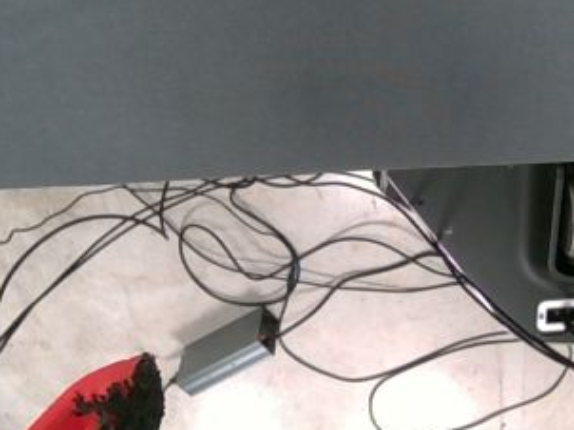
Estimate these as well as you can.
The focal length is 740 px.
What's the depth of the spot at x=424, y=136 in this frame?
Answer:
23.8 cm.
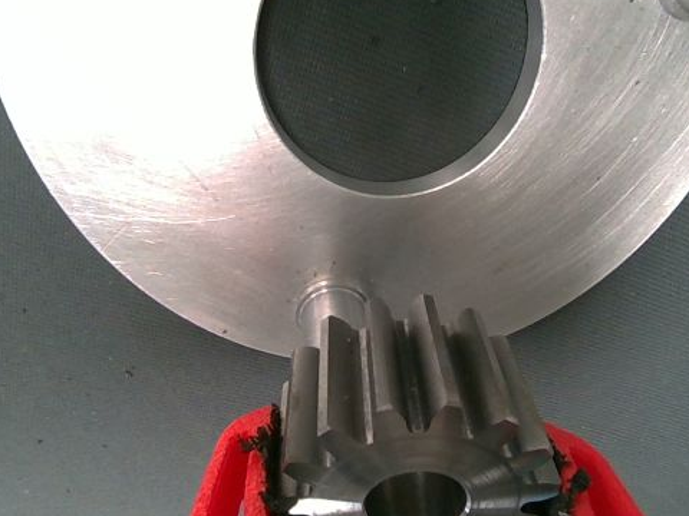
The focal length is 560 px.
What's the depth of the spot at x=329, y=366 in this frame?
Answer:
7.9 cm.
